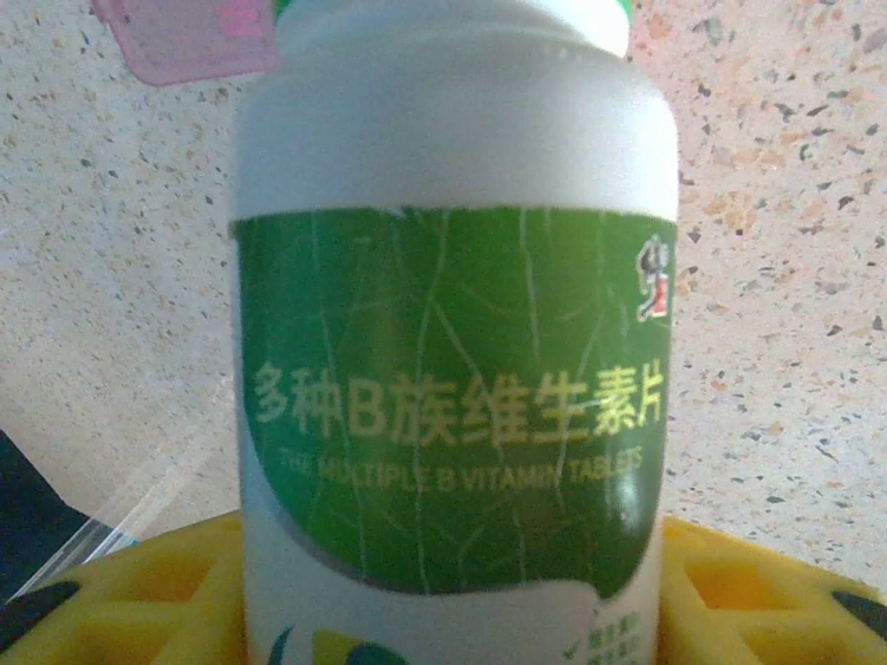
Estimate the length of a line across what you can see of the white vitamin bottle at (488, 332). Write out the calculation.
Physical span ≈ 4.5 cm
Endpoints: (234, 332), (670, 332)
Apparent span = 670 - 234 = 436 px
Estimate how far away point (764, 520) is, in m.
0.164
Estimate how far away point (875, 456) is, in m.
0.134
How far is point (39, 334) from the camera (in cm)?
29.6
